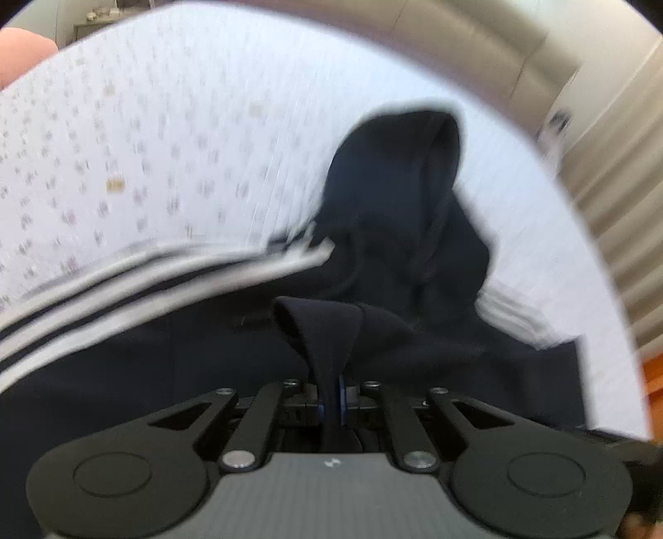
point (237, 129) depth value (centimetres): 31.9
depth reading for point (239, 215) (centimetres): 25.5
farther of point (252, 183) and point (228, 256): point (252, 183)
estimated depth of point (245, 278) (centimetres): 20.8
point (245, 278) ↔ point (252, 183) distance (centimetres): 12.3
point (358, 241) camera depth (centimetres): 25.2
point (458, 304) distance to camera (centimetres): 28.3
